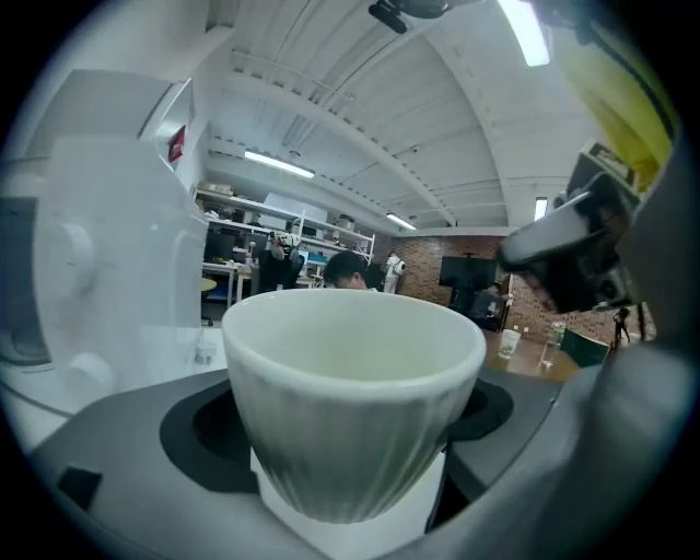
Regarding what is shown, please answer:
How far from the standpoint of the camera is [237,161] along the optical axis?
2470 millimetres

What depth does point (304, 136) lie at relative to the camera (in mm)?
1797

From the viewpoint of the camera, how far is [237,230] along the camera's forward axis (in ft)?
8.816

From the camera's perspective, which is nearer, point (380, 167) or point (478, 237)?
point (380, 167)

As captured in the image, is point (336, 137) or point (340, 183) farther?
point (340, 183)

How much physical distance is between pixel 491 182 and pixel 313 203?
3886 mm

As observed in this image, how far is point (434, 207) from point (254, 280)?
384.5 centimetres

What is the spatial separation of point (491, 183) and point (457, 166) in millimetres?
787

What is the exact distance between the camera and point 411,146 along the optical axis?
1966 millimetres

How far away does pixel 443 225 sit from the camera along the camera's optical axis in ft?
15.098

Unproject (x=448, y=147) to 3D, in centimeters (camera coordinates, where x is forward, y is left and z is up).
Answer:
(176.4, -138.2, 188.1)

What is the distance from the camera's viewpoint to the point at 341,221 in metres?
3.682

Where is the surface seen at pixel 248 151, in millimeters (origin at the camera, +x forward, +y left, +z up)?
(1833, 1512, 1887)

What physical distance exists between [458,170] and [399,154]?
1042mm

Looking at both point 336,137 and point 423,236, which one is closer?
point 336,137

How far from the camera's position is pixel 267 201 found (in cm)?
361.9

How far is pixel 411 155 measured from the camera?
7.149 feet

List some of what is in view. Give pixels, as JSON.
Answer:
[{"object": "cup", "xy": [356, 406]}]
